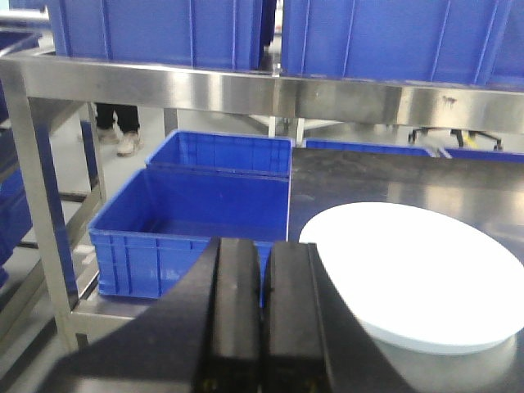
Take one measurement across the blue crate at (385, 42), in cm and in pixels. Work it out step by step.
Real size ≈ 30.7 cm
Opposite edges: (282, 42), (500, 42)
Size in the image = 500 - 282 = 218 px
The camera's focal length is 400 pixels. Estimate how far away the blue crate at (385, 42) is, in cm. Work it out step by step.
Depth = focal length * real size / size in the image = 400 * 30.7 / 218 = 56.3 cm
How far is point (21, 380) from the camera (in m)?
1.114
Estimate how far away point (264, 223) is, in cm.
116.0
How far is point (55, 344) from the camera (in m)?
1.226
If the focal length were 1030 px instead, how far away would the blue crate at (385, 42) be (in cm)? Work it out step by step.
Depth = focal length * real size / size in the image = 1030 * 30.7 / 218 = 145.1 cm
